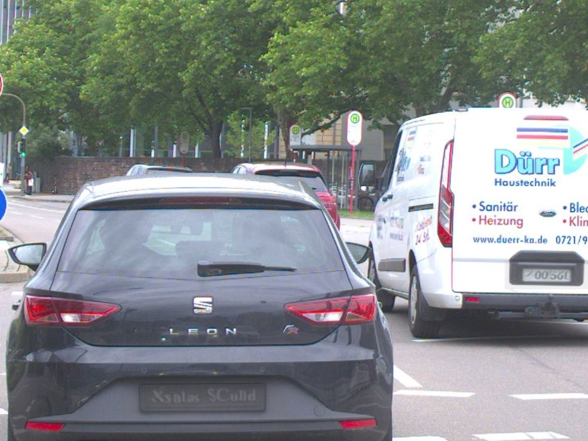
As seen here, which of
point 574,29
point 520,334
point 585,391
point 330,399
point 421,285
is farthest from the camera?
point 574,29

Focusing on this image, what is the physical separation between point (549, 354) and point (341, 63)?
62.0 m

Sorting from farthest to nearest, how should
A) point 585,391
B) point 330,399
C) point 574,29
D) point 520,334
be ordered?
point 574,29 → point 520,334 → point 585,391 → point 330,399

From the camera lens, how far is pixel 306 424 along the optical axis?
8.15m

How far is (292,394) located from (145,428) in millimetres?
627

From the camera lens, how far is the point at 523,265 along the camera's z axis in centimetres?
1638

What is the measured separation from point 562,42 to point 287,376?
64.2m

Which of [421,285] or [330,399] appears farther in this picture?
[421,285]

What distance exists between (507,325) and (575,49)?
55.2m

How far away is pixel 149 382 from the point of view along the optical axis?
8.18m

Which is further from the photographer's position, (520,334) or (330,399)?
(520,334)

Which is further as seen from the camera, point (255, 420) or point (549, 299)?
point (549, 299)

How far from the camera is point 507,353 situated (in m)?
17.2

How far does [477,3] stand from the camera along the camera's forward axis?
75005 mm

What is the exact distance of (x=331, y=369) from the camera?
823 cm

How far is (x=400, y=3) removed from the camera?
75.3m

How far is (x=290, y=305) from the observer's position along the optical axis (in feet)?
27.1

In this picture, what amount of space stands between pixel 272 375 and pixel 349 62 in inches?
2793

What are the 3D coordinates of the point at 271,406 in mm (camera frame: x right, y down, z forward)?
(-90, 735, 8136)

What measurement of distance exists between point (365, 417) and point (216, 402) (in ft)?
2.16

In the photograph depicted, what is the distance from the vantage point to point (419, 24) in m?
75.4

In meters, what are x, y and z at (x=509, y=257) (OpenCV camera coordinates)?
(1.72, 0.29, 16.33)

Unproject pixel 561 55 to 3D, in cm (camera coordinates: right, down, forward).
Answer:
(929, -569, 7087)
